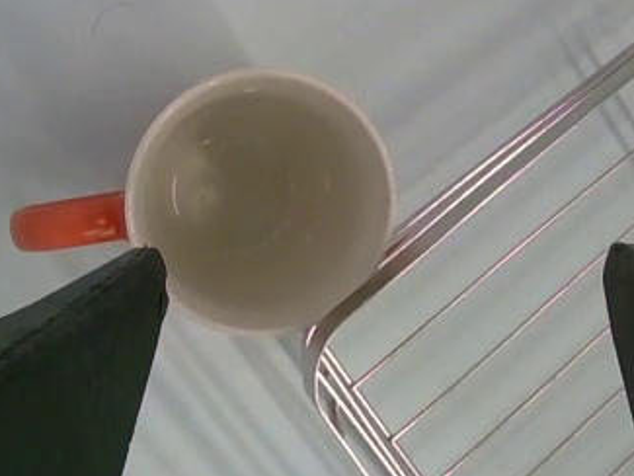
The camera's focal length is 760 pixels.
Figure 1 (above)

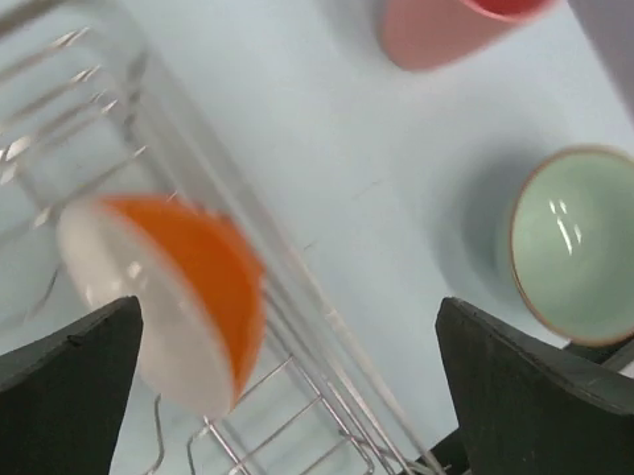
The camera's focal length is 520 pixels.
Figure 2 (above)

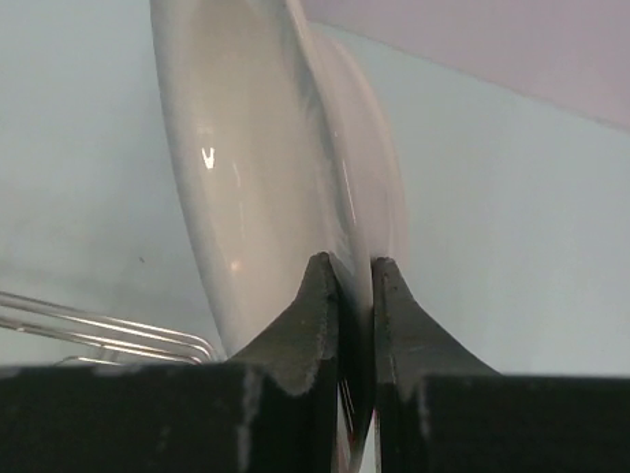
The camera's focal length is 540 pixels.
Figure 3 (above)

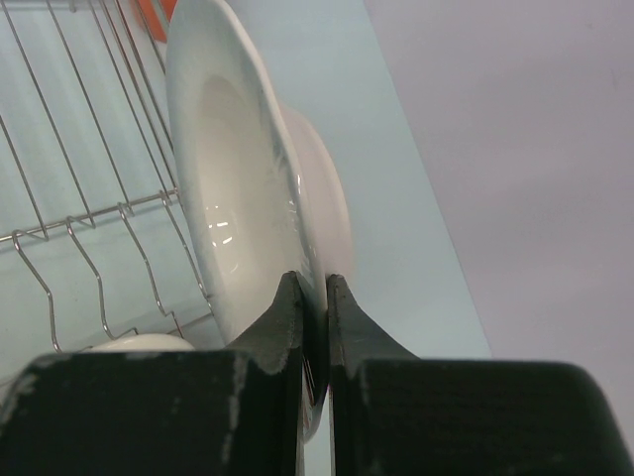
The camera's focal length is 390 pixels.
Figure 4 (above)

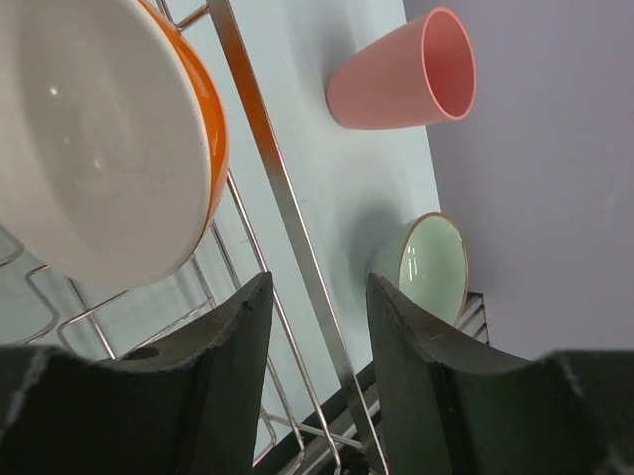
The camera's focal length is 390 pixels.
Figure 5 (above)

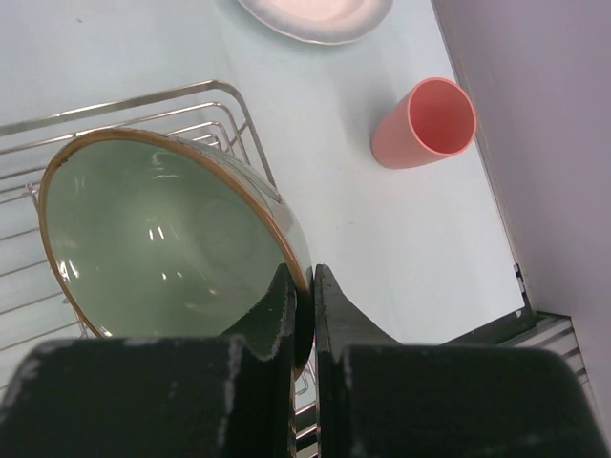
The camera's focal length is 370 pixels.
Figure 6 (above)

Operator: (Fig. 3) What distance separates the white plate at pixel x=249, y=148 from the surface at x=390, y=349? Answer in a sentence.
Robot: The vector from the white plate at pixel x=249, y=148 to the surface at x=390, y=349 has a length of 15.9 cm.
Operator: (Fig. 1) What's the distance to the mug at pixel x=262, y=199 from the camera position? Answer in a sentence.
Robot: The camera sees the mug at pixel x=262, y=199 at a depth of 32.6 cm.
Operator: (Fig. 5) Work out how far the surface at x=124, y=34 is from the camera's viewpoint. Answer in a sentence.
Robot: In camera coordinates, the surface at x=124, y=34 has a depth of 10.8 cm.
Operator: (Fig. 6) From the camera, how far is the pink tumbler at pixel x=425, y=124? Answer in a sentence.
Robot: The z-distance from the camera to the pink tumbler at pixel x=425, y=124 is 42.5 cm.
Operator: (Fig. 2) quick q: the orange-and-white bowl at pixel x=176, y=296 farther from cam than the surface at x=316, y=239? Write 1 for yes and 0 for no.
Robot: 0
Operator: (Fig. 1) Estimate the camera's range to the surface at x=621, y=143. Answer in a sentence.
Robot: The estimated depth of the surface at x=621, y=143 from the camera is 37.3 cm.
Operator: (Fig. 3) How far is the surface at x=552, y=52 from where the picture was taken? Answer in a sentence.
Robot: From where the picture was taken, the surface at x=552, y=52 is about 40.0 cm away.
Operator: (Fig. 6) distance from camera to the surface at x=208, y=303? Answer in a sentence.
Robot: The distance between the lens and the surface at x=208, y=303 is 17.9 cm.
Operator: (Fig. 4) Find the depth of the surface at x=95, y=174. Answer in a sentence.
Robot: The distance between the camera and the surface at x=95, y=174 comes out to 32.3 cm.
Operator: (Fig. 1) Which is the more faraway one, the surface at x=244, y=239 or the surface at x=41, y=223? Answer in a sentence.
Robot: Comparing how far the surface at x=244, y=239 and the surface at x=41, y=223 are from the camera, the farther is the surface at x=244, y=239.
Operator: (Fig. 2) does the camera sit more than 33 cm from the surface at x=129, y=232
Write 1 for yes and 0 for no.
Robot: 0
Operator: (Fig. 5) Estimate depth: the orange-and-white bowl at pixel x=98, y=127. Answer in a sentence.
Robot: Along the camera's viewing axis, the orange-and-white bowl at pixel x=98, y=127 is 12.5 cm out.
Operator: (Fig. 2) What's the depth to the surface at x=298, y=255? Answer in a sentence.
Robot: The surface at x=298, y=255 appears at a camera distance of 33.9 cm.
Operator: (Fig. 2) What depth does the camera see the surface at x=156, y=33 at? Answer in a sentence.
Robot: Measured from the camera, the surface at x=156, y=33 is 32.7 cm away.
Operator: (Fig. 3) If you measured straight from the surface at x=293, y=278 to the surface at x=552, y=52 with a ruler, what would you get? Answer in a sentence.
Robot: A string stretched from the surface at x=293, y=278 to the surface at x=552, y=52 would measure 31.5 cm.
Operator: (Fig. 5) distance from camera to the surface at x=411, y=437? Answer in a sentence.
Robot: In camera coordinates, the surface at x=411, y=437 has a depth of 7.6 cm.
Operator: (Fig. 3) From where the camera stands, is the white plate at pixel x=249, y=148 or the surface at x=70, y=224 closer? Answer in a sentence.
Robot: Comparing the white plate at pixel x=249, y=148 with the surface at x=70, y=224, the nearer to the camera is the white plate at pixel x=249, y=148.
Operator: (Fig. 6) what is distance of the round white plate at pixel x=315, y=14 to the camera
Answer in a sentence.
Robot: The camera sees the round white plate at pixel x=315, y=14 at a depth of 43.4 cm.
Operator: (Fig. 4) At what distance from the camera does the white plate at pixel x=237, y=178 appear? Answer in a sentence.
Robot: As far as I can tell, the white plate at pixel x=237, y=178 is 22.0 cm from the camera.
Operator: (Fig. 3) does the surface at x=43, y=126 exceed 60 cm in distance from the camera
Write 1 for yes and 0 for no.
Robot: 0
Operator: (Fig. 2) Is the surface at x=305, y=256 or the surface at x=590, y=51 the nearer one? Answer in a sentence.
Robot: In the comparison between the surface at x=305, y=256 and the surface at x=590, y=51, the closer to the camera is the surface at x=305, y=256.
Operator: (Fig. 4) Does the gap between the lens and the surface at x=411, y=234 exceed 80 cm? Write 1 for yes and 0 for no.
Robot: 0
